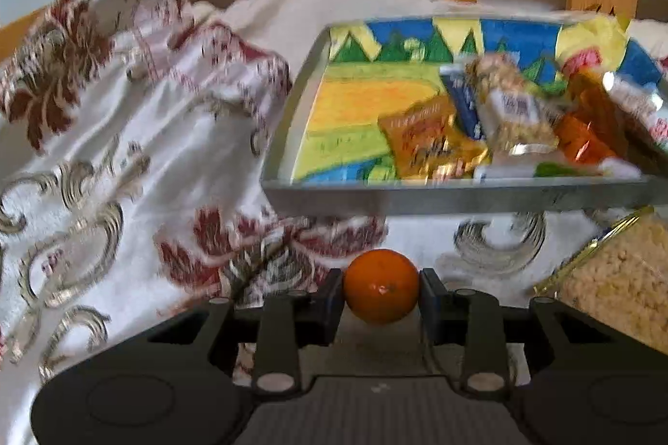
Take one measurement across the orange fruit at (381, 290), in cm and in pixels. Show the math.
Actual span ~ 3.2 cm
Edge pixels: (381, 249), (381, 325)
Span in pixels = 325 - 249 = 76 px
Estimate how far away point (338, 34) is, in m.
0.376
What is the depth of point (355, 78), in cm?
34.2
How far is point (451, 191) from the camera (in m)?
0.208
